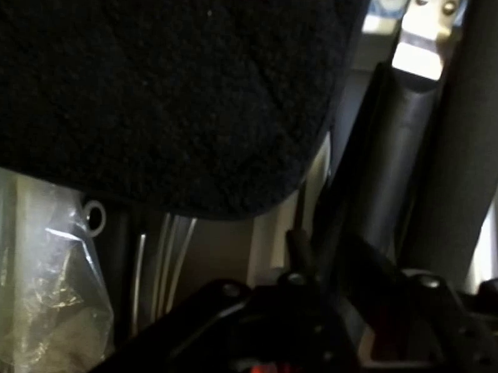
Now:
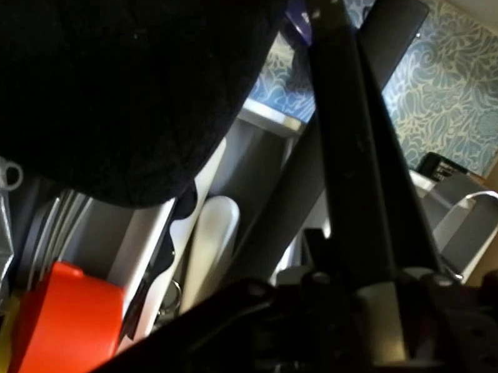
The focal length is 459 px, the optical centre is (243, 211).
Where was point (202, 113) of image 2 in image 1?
[304, 43]
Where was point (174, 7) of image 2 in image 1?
out of view
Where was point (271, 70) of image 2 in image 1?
out of view
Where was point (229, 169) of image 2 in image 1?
hidden
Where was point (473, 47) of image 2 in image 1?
out of view
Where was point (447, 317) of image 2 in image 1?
on the gripper
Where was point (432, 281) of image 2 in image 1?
on the gripper
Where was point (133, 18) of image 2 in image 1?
out of view
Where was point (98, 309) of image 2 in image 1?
hidden
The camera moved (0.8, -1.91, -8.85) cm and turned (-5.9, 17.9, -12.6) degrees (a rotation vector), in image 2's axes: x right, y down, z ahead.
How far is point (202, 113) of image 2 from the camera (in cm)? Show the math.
Same point in image 1: (304, 43)
Lens distortion: small
Without the rotation = (304, 43) rotated by (5.9, -17.9, 12.6) degrees = (202, -10)
Shift in y = -10 - 113 = -123 px
Pixels from centre = -10 - 211 = -221 px
Depth = (focal length * move down - pixels from centre * move ahead) / shift = (459 * (-1.91) - (-221) * (-8.85)) / (-123) = (-876.69 - 1955.85) / (-123) = -2832.54 / (-123) = 23.0 cm
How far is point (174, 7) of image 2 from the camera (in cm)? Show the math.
Same point in image 1: out of view, so can't triangulate
Estimated depth ≈ 21.5 cm
